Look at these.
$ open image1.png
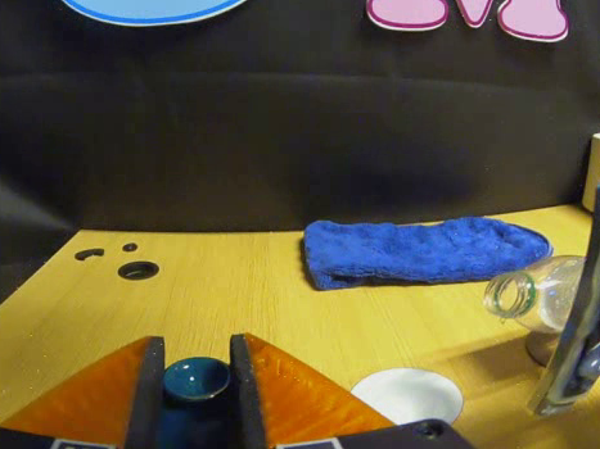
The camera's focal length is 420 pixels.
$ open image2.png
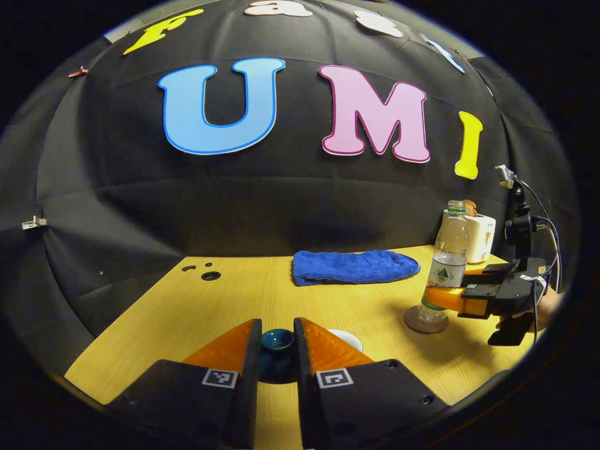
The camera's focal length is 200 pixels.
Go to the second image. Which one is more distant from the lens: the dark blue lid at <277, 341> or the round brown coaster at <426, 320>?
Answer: The round brown coaster.
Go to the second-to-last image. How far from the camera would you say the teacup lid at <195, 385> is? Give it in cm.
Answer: Roughly 12.7 cm.
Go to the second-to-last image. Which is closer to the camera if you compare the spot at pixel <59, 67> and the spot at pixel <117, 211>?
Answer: The spot at pixel <59, 67>.
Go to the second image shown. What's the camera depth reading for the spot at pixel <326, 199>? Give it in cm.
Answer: Roughly 53.2 cm.
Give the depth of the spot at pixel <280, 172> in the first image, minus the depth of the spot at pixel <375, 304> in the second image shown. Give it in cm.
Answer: 20.8 cm.
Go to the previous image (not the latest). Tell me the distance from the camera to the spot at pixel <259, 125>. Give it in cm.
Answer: Roughly 52.4 cm.
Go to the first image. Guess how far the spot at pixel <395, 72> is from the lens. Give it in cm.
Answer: Roughly 50.5 cm.
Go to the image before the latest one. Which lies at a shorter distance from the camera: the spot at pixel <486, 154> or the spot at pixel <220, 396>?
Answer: The spot at pixel <220, 396>.
